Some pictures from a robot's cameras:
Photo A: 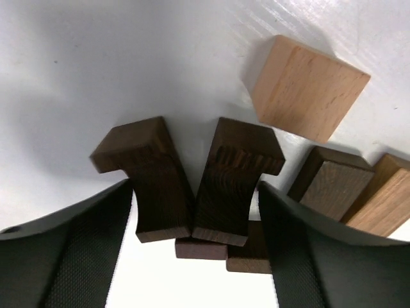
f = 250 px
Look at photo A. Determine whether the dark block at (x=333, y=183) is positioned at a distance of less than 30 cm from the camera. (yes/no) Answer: yes
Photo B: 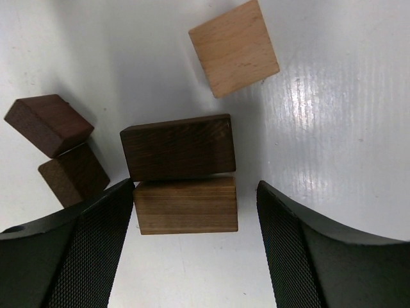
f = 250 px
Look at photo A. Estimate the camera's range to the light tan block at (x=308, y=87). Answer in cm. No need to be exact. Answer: about 9 cm
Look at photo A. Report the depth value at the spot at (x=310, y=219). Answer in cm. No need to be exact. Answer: about 9 cm
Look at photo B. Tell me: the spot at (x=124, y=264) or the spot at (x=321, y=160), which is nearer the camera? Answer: the spot at (x=321, y=160)
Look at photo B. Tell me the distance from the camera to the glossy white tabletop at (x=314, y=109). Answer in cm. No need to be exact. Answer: about 13 cm
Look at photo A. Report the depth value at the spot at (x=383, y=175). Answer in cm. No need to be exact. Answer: about 13 cm
